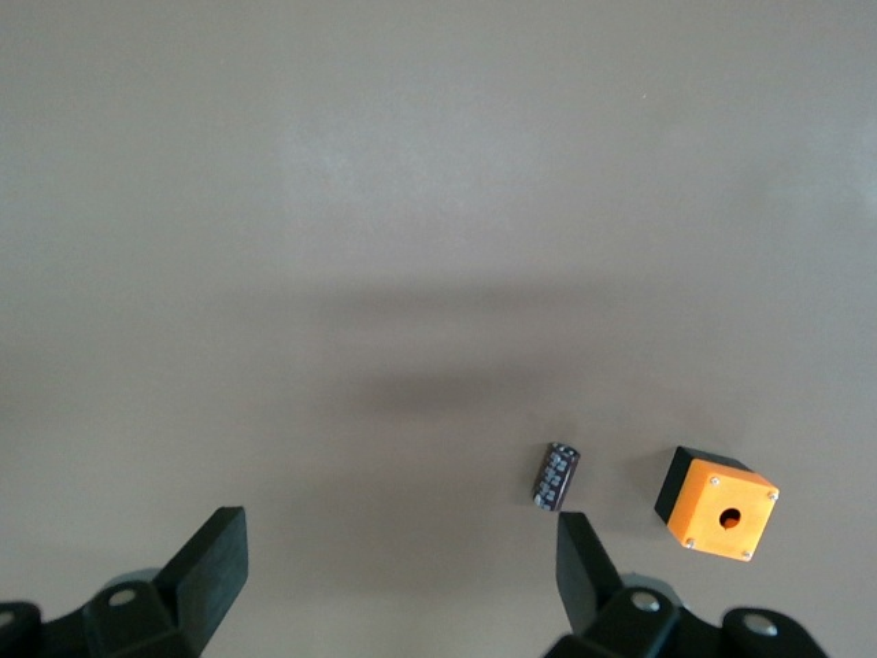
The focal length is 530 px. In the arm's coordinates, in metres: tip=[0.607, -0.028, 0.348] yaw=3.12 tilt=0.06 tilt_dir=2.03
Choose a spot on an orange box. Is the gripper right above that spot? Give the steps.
Orange box: at (714, 503)
Where the gripper would land: (416, 332)
Error right in the image ≈ 0.274 m
Error up in the image ≈ -0.158 m
Image right, in the arm's axes = (cos(yaw), sin(yaw)) = (cos(3.12), sin(3.12)) = (-1.000, 0.022)
Image up, in the arm's axes = (-sin(yaw), cos(yaw)) = (-0.022, -1.000)
Move = error right × image right + error up × image up = 0.274 × (-1.000, 0.022) + (-0.158) × (-0.022, -1.000) = (-0.271, 0.164) m
Target = tip + move = (0.607, -0.028) + (-0.271, 0.164) = (0.336, 0.136) m
Distance to move = √((-0.271)² + 0.164²) = 0.317 m
Lined up (within 0.02 m)? 0.317 ≥ 0.02, so no
